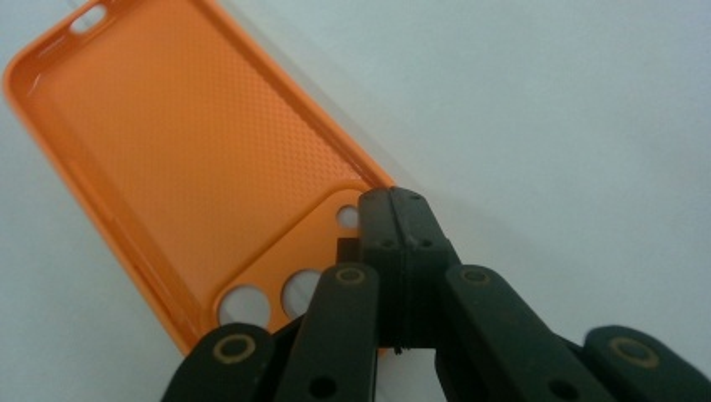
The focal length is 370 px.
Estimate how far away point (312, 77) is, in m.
0.127
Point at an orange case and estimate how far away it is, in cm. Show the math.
Location: (213, 171)
Opposite edges: (98, 225), (295, 86)
Size in pixels = sqrt((295 - 98)**2 + (225 - 86)**2) = 241 px
True size ~ 7.9 cm
Depth = focal length * true size / size in pixels = 370 * 7.9 / 241 = 12.1 cm
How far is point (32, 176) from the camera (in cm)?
12.4
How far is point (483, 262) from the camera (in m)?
0.113
